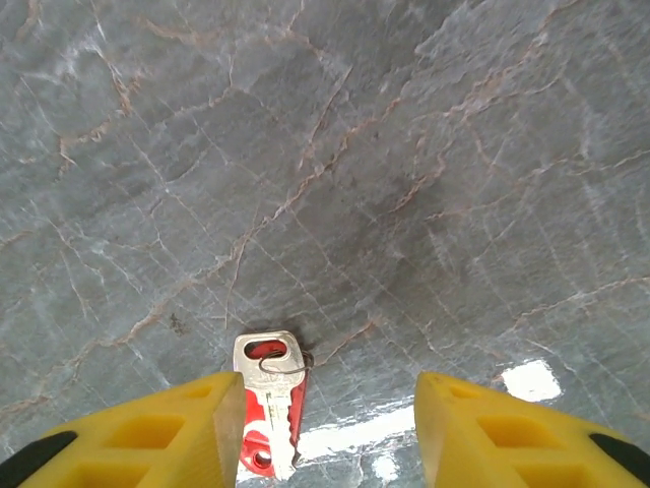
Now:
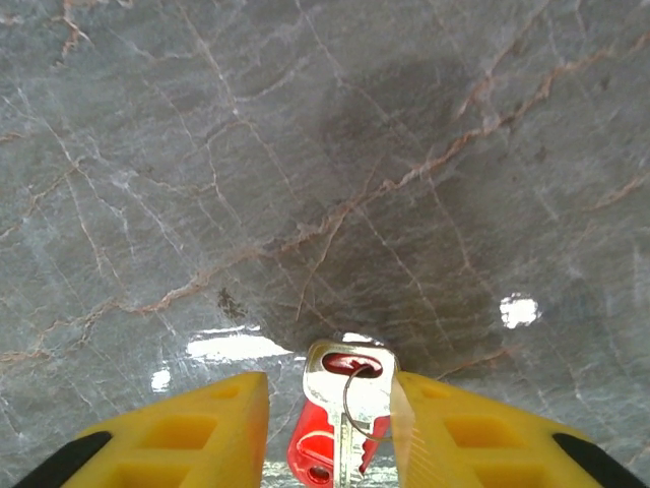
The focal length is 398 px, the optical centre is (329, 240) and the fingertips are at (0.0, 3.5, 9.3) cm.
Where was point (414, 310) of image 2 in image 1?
[303, 303]
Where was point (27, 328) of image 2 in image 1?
[32, 377]
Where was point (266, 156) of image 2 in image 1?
[189, 215]
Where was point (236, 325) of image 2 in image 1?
[184, 341]
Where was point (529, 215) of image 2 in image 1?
[358, 221]
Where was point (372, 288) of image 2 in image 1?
[271, 293]
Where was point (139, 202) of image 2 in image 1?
[111, 262]
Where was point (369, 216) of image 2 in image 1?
[259, 242]
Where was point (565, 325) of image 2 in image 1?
[404, 294]
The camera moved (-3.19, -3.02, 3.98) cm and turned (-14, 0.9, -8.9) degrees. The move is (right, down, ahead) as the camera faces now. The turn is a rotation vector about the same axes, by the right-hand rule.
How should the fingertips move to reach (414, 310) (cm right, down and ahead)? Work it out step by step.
In image 1: (303, 303)
Lens distortion: small
With the camera's turn undone = (303, 303) rotated by (14, -0.9, 8.9) degrees = (295, 200)
Parallax in x = 295 - 414 = -119 px
Pixels from centre = 295 - 329 = -34 px
Depth = (focal length * move right - pixels from centre * move ahead) / parallax = (398 * (-3.19) - (-34) * 3.98) / (-119) = (-1269.62 - (-135.32)) / (-119) = -1134.3 / (-119) = 9.5 cm
Right of the camera = (x - centre x) * depth / focal length = (414 - 329) * 9.5 / 398 = 2.0 cm
Down from the camera = (y - centre y) * depth / focal length = (310 - 240) * 9.5 / 398 = 1.7 cm
Offset = (right, down, depth) - fingertips = (2.0, 1.7, 9.5) - (0.0, 3.5, 9.3) = (2.0, -1.8, 0.2) cm
Between the fingers? maybe
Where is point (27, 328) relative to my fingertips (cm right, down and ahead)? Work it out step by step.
In image 1: (32, 377)
Lens distortion: small
With the camera's turn undone = (32, 377) rotated by (14, -0.9, 8.9) degrees = (24, 230)
Parallax in y = 230 - 328 = -98 px
Pixels from centre = 230 - 240 = -10 px
Depth = (focal length * move down - pixels from centre * move ahead) / parallax = (398 * (-3.02) - (-10) * 3.98) / (-98) = (-1201.96 - (-39.8)) / (-98) = -1162.16 / (-98) = 11.9 cm
Right of the camera = (x - centre x) * depth / focal length = (27 - 329) * 11.9 / 398 = -9.0 cm
Down from the camera = (y - centre y) * depth / focal length = (328 - 240) * 11.9 / 398 = 2.6 cm
Offset = (right, down, depth) - fingertips = (-9.0, 2.6, 11.9) - (0.0, 3.5, 9.3) = (-9.0, -0.9, 2.6) cm
Between the fingers? no
